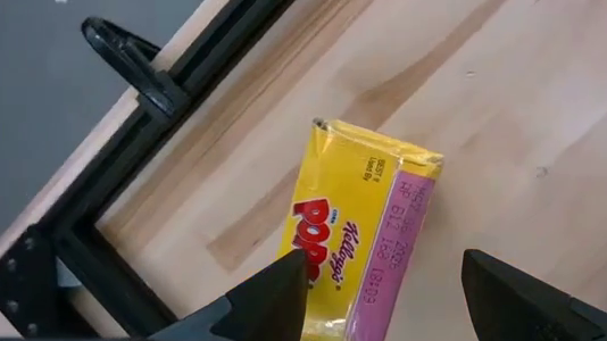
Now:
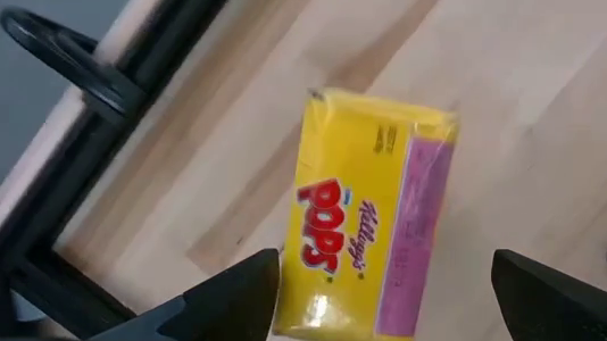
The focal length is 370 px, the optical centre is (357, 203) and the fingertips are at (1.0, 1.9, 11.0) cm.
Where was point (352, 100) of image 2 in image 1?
[351, 132]
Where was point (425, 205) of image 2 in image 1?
[403, 232]
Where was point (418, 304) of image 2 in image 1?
[388, 320]
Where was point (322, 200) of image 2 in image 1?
[313, 216]
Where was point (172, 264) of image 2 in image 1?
[193, 254]
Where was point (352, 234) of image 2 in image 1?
[334, 249]
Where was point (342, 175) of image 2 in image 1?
[332, 197]
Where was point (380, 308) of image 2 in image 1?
[352, 319]
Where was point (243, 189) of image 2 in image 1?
[265, 195]
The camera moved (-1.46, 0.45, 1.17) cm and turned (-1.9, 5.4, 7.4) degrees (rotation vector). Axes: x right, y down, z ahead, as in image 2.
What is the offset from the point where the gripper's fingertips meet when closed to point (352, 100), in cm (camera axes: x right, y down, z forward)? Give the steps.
Match in image 1: (351, 132)
Lens distortion: small
Without the rotation = (351, 132) rotated by (1.9, -5.4, -7.4) degrees = (306, 122)
Shift in x = 306 - 352 = -46 px
Pixels from centre = 306 - 357 = -51 px
Depth = (focal length * move right - pixels from centre * move ahead) / shift = (370 * (-1.46) - (-51) * 1.17) / (-46) = (-540.2 - (-59.67)) / (-46) = -480.53 / (-46) = 10.4 cm
Right of the camera = (x - centre x) * depth / focal length = (352 - 357) * 10.4 / 370 = -0.1 cm
Down from the camera = (y - centre y) * depth / focal length = (100 - 203) * 10.4 / 370 = -2.9 cm
From the fingertips = (right, down, depth) - fingertips = (-0.1, -2.9, 10.4) - (1.0, 1.9, 11.0) = (-1.1, -4.8, -0.6) cm
Would closing now pinch that exact spot? no
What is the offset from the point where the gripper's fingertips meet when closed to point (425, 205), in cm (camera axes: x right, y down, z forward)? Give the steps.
Match in image 1: (403, 232)
Lens distortion: small
Without the rotation = (403, 232) rotated by (1.9, -5.4, -7.4) degrees = (370, 216)
Shift in x = 370 - 425 = -55 px
Pixels from centre = 370 - 357 = 13 px
Depth = (focal length * move right - pixels from centre * move ahead) / shift = (370 * (-1.46) - 13 * 1.17) / (-55) = (-540.2 - 15.21) / (-55) = -555.41 / (-55) = 10.1 cm
Right of the camera = (x - centre x) * depth / focal length = (425 - 357) * 10.1 / 370 = 1.9 cm
Down from the camera = (y - centre y) * depth / focal length = (205 - 203) * 10.1 / 370 = 0.1 cm
From the fingertips = (right, down, depth) - fingertips = (1.9, 0.1, 10.1) - (1.0, 1.9, 11.0) = (0.9, -1.8, -0.9) cm
Would closing now pinch that exact spot? no
